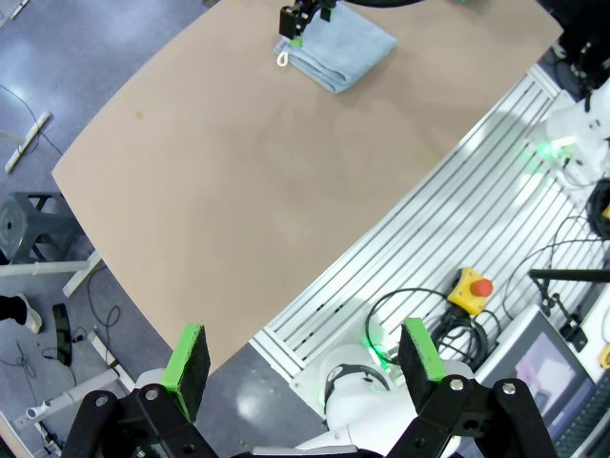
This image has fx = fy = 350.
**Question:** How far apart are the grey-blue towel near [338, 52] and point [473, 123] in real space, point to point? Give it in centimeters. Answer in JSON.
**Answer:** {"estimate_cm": 30.1}

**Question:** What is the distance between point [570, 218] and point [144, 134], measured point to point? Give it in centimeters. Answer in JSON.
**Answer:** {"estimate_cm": 103.5}

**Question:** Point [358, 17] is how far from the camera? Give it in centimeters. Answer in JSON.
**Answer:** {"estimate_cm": 62.5}

